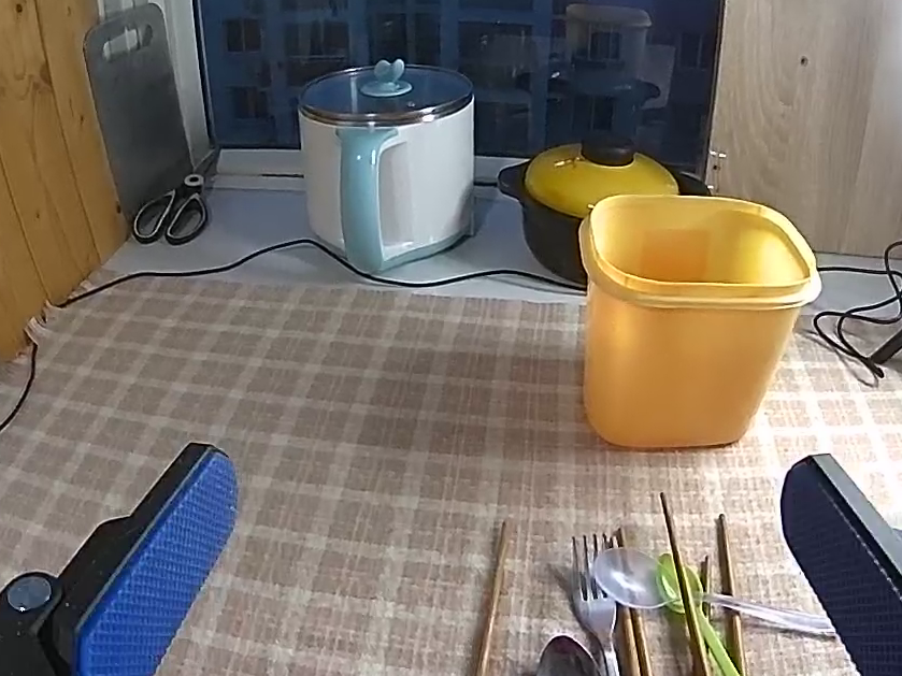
Do you see an empty yellow bin anywhere?
yes
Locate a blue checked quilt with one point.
blue checked quilt not found
Find the kettle. Give the pixel, then the depth in cm.
column 386, row 169, 55.5 centimeters
